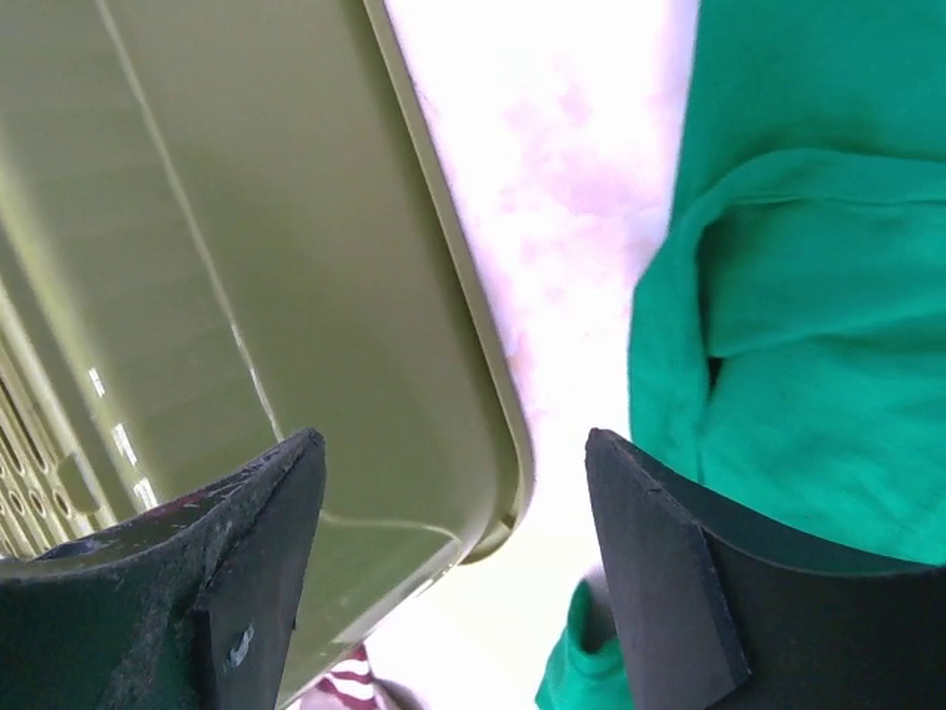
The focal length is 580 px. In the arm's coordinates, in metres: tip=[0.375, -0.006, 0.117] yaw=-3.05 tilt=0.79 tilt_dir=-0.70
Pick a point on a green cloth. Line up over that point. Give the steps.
Green cloth: pixel (790, 324)
Going straight down, the gripper lands at: (611, 341)
Error right in the picture ≈ 0.065 m
Error up in the picture ≈ 0.027 m
Picture right, in the arm's axes = (cos(yaw), sin(yaw)) = (cos(-3.05), sin(-3.05)) = (-0.996, -0.091)
Picture up, in the arm's axes = (-sin(yaw), cos(yaw)) = (0.091, -0.996)
Move = error right × picture right + error up × picture up = 0.065 × (-0.996, -0.091) + 0.027 × (0.091, -0.996) = (-0.062, -0.033) m
Goal = tip + move = (0.375, -0.006) + (-0.062, -0.033) = (0.313, -0.039) m
Distance to move = √((-0.062)² + (-0.033)²) = 0.070 m
Lined up before the move (within 0.02 m)? 0.070 ≥ 0.02, so no
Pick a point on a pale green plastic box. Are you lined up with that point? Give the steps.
Pale green plastic box: pixel (238, 269)
Going straight down, the gripper lands at: (611, 341)
Error right in the picture ≈ -0.085 m
Error up in the picture ≈ 0.034 m
Picture right, in the arm's axes = (cos(yaw), sin(yaw)) = (cos(-3.05), sin(-3.05)) = (-0.996, -0.091)
Picture up, in the arm's axes = (-sin(yaw), cos(yaw)) = (0.091, -0.996)
Move = error right × picture right + error up × picture up = -0.085 × (-0.996, -0.091) + 0.034 × (0.091, -0.996) = (0.088, -0.026) m
Goal = tip + move = (0.375, -0.006) + (0.088, -0.026) = (0.463, -0.032) m
Distance to move = √(0.088² + (-0.026)²) = 0.092 m
Lined up (within 0.02 m)? 0.092 ≥ 0.02, so no
